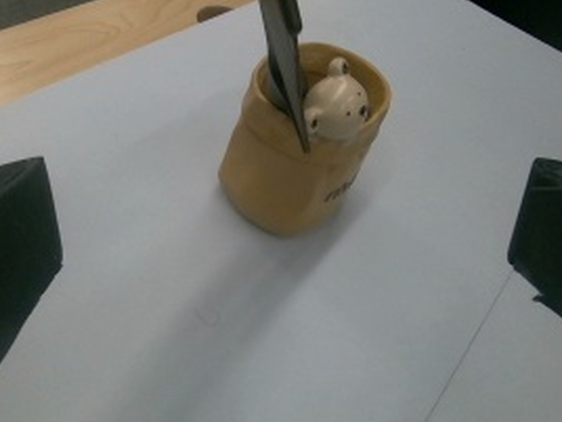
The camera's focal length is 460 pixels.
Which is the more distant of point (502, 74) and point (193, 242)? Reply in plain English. I'd go with point (502, 74).
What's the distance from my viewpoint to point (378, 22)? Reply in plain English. Somewhere near 17.4 inches.
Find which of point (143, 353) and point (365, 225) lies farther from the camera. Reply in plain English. Looks like point (365, 225).
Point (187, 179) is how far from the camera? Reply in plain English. That's 10.8 inches.
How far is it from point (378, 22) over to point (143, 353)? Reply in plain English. Roughly 14.7 inches in a straight line.
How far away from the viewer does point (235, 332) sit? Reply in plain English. Point (235, 332) sits about 8.8 inches away.
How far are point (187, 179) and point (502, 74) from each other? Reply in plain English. roughly 12.8 inches
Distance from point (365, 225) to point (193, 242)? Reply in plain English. ~4.2 inches
